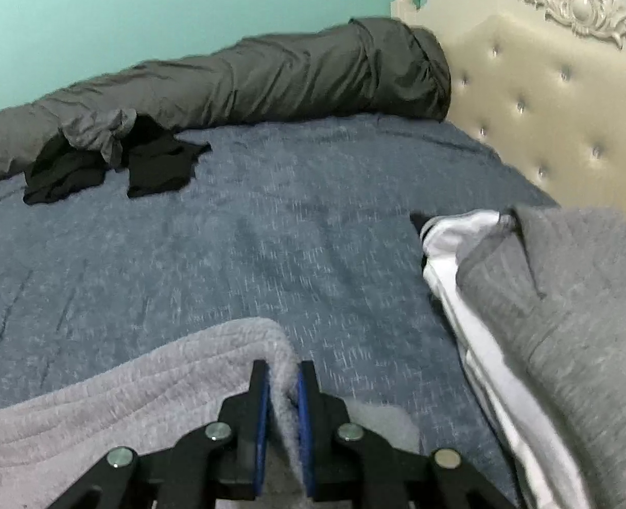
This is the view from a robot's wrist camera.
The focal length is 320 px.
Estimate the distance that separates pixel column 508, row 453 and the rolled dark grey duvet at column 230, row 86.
roughly 79.7 centimeters
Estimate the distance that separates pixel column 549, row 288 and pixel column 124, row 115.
roughly 76.0 centimeters
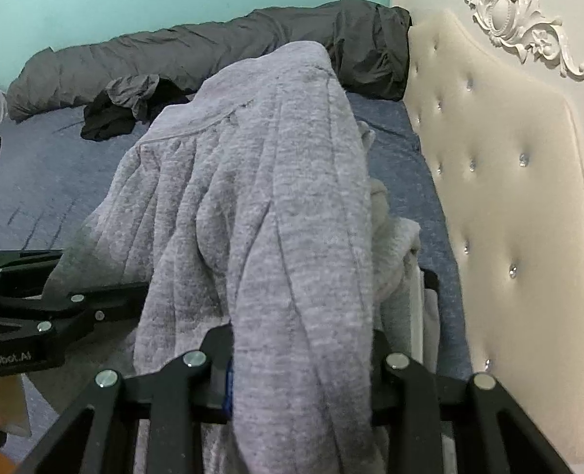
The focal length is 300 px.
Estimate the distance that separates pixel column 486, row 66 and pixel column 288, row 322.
roughly 48.4 centimeters
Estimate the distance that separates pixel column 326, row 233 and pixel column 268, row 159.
roughly 3.6 centimeters
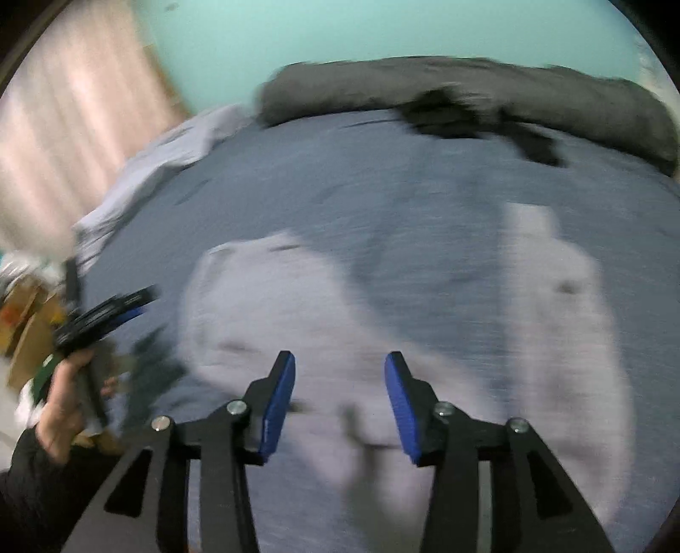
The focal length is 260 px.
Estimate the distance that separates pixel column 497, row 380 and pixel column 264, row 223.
roughly 35.9 centimeters
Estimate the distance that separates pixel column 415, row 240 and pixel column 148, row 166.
roughly 109.1 centimeters
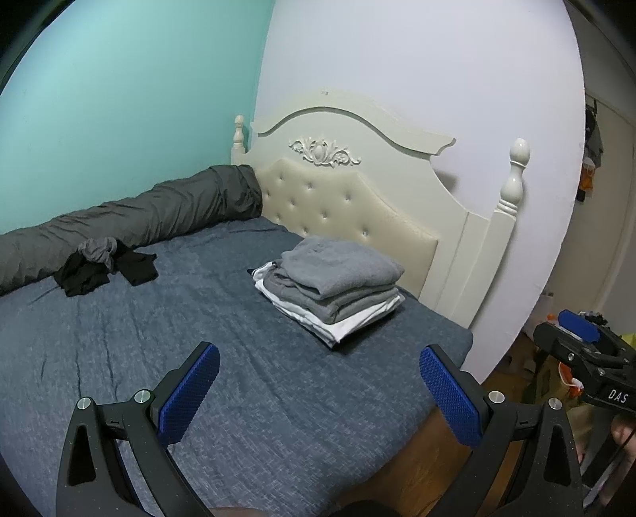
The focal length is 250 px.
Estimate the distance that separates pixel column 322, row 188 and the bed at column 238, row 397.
roughly 76.1 centimeters
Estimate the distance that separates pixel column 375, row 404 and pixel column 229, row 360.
roughly 33.3 centimeters
